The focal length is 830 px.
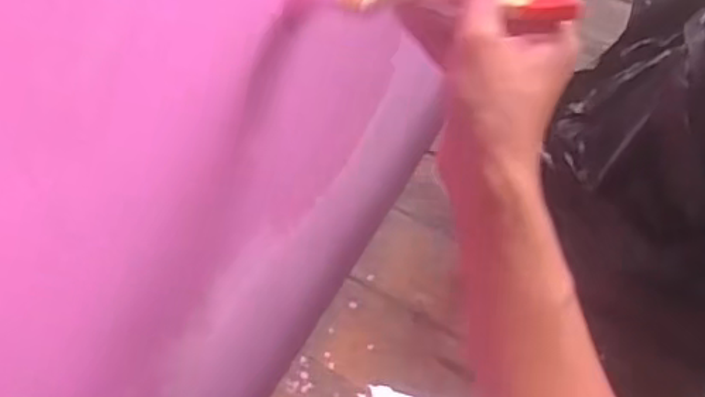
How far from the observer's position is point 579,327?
36.0cm

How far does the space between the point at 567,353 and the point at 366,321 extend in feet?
0.95

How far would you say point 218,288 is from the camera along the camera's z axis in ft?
1.91

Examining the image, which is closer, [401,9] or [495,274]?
[495,274]

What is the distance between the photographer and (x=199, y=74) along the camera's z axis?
42.2 cm

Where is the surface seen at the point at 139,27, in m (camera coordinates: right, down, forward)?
(-0.095, -0.076, 0.366)

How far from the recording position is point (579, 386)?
346mm

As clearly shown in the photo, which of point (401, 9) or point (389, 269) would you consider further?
point (389, 269)

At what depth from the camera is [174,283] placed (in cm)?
51.9

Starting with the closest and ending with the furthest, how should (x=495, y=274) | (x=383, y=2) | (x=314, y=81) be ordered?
(x=495, y=274)
(x=383, y=2)
(x=314, y=81)

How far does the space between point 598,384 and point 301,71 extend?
27.5cm

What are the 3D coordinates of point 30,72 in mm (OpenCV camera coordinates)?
(-127, -49, 323)

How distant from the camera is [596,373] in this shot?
0.35m

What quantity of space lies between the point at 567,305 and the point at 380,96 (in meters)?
0.34

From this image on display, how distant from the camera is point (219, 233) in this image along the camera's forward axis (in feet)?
1.78

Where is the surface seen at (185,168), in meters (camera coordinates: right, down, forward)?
(-0.092, -0.016, 0.458)

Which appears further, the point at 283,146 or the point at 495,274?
the point at 283,146

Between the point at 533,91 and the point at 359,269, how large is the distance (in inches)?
11.90

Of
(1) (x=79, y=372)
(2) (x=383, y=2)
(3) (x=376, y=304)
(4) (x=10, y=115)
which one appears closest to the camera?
(4) (x=10, y=115)

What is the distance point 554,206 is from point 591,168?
80mm

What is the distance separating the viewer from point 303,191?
636 millimetres

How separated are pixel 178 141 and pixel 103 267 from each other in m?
0.08

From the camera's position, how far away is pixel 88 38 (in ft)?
1.12
